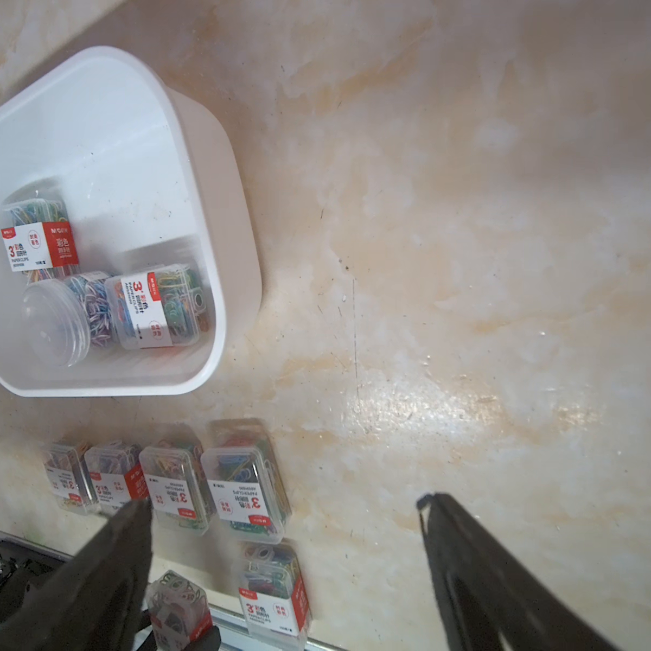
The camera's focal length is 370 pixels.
Q: State whether the round tub at x=58, y=323 appears left or right of the gripper.
A: left
Q: Please estimate how far the round tub at x=58, y=323 lies ahead of the gripper tips along its pointing axis.
A: 16.2 centimetres
